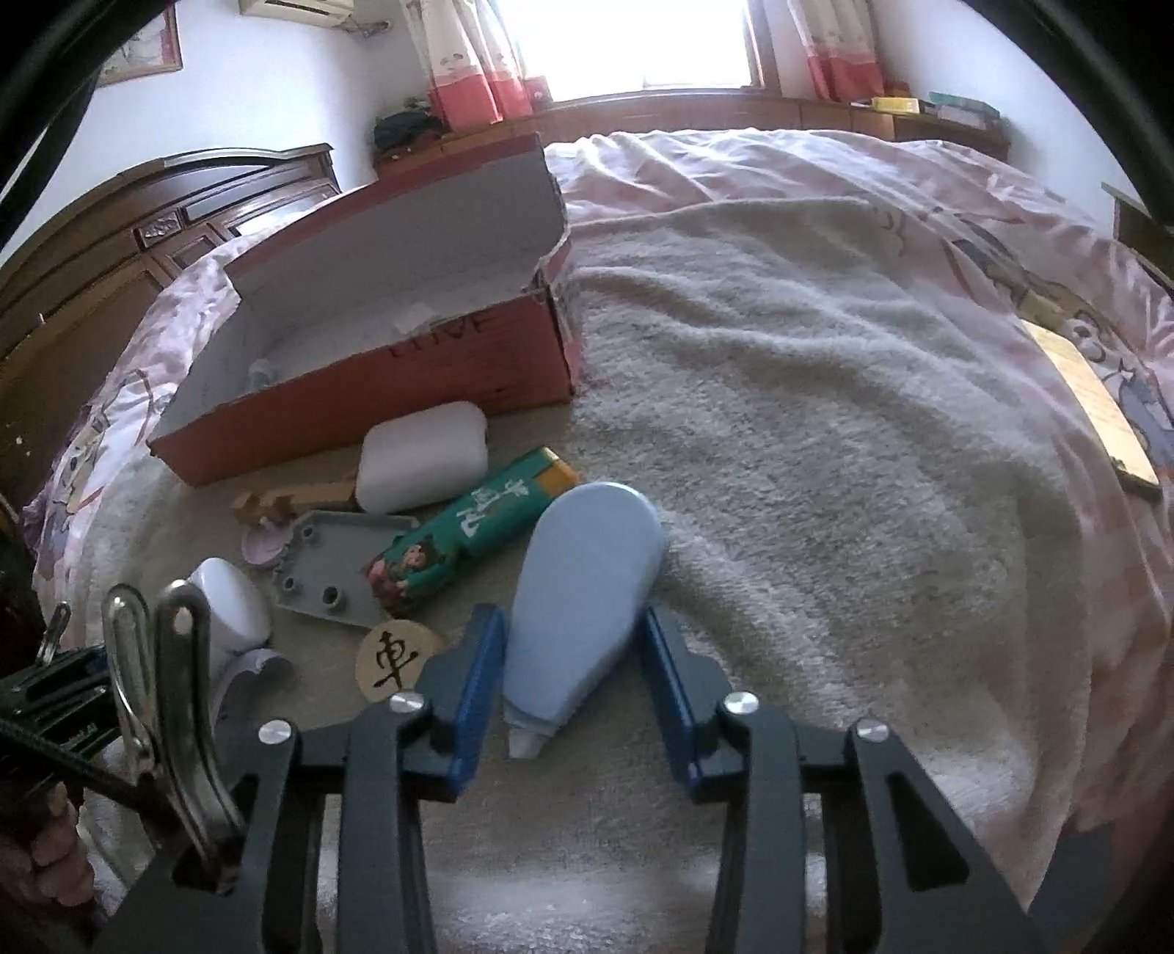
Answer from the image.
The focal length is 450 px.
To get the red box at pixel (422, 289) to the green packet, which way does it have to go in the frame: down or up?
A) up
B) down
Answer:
B
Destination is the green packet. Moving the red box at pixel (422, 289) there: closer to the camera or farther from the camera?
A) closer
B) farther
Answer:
A
